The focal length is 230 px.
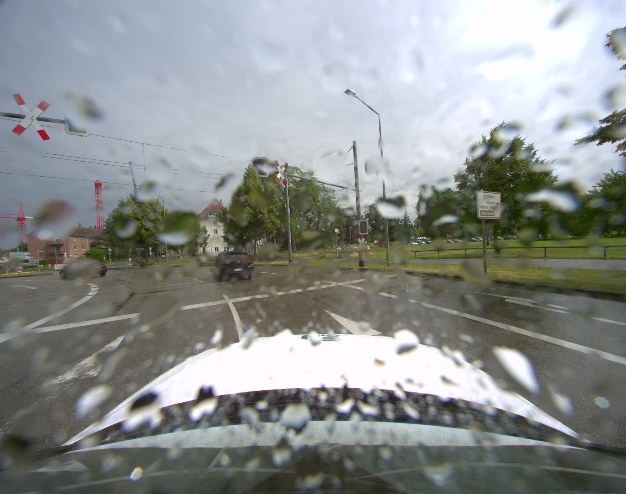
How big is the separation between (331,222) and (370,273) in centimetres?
3336

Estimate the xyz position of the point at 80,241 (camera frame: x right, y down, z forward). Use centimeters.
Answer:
(-7664, -141, 7582)

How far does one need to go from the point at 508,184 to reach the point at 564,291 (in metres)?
15.9

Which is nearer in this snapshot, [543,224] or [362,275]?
[362,275]

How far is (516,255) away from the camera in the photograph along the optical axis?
15.4m

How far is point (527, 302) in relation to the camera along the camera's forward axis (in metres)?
5.56

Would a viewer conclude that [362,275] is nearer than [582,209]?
Yes

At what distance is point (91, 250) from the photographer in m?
75.9

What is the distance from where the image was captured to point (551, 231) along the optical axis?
130ft

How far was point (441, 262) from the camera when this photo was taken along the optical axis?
16064 mm

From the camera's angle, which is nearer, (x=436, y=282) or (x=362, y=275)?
(x=436, y=282)

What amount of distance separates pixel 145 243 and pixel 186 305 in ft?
132

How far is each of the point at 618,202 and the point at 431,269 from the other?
3883 centimetres

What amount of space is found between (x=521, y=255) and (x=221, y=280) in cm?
1807

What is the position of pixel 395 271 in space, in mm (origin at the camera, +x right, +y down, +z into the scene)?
(4182, 1359, 12550)

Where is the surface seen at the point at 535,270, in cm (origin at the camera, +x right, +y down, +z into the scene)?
(922, 105, 989)

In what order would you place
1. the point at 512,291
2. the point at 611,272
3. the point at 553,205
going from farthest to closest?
the point at 553,205 → the point at 611,272 → the point at 512,291

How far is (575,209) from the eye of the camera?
36.8 m

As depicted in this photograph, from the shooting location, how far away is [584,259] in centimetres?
1169

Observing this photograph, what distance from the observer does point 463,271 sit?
34.5ft

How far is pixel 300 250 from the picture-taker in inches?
1681

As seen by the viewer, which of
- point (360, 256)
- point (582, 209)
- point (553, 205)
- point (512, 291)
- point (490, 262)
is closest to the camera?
point (512, 291)

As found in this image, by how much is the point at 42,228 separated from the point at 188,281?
92.9 m
